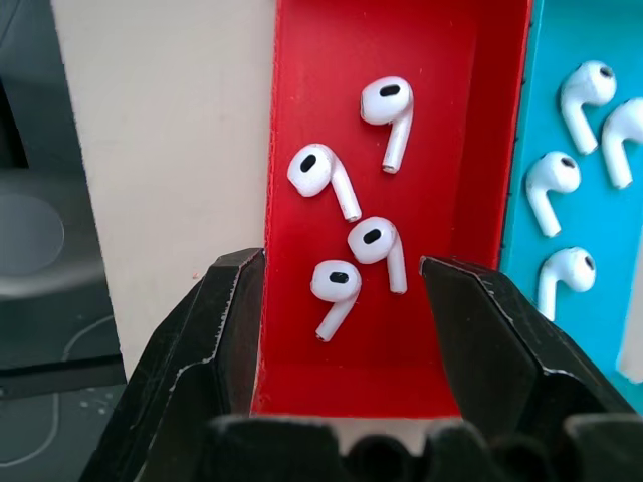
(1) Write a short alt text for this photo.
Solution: A black gripper reaches over white earbuds sorted into two brightly coloured trays.
(2) Now find how far point column 515, row 179 is from the earbuds at column 373, row 242.
Solution: approximately 49 millimetres
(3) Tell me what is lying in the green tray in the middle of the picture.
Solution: That tray is red, not green; it holds white earbuds.
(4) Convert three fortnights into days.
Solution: Three fortnights are 42 days.
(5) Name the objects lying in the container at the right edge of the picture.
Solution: White wireless earbuds
